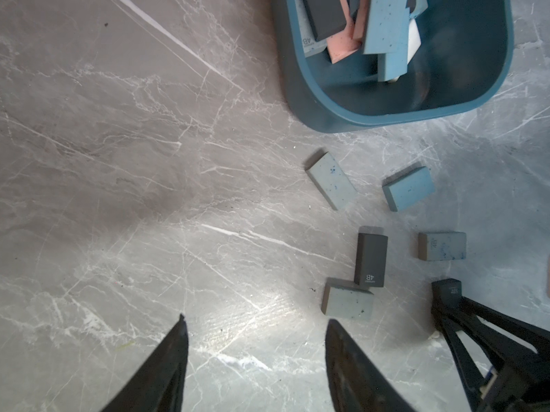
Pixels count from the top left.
Depth-wise, the surface at [130, 165] or the box at [382, 119]: which comes first? Reply in plain English.
Answer:
It's the box at [382, 119].
i need the depth for the surface at [492, 144]
Reply in plain English.
Answer:
That's 10.2 in.
Is the gap between the camera and the surface at [462, 23] smaller than 3.5 in? (yes/no)
Answer:
no
Compare the depth of the surface at [458, 115] and the surface at [204, 280]. Which is farther? Reply in plain English.
Answer:
It would be the surface at [458, 115].
How far off is the surface at [214, 184] from whoever took this picture? Reply in plain English.
Answer:
I'd estimate 7.6 in.
Give the depth of the surface at [427, 91] relative to the camera. Reply in plain English.
Answer:
Somewhere near 8.9 in.
